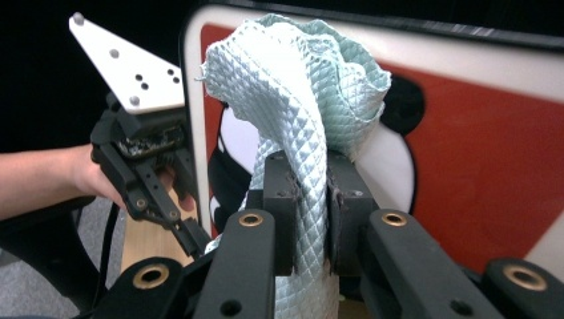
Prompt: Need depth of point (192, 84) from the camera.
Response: 14.6 cm

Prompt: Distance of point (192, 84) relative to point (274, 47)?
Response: 7.9 cm

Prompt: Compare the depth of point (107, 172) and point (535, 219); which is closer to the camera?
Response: point (535, 219)

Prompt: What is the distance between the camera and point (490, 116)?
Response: 7.6 cm

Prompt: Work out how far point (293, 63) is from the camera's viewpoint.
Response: 8.1 cm

